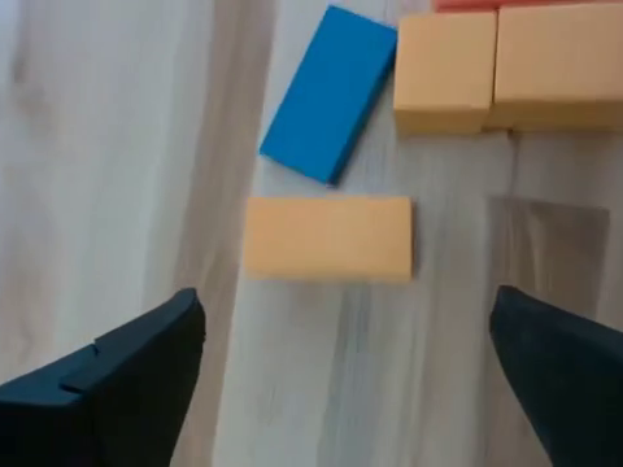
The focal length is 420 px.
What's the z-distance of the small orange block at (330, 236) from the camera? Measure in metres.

0.14m

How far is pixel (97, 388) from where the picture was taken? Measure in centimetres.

6cm

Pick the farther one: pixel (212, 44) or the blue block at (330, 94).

pixel (212, 44)

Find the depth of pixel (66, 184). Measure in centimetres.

19cm

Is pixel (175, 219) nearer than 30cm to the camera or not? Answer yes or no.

yes

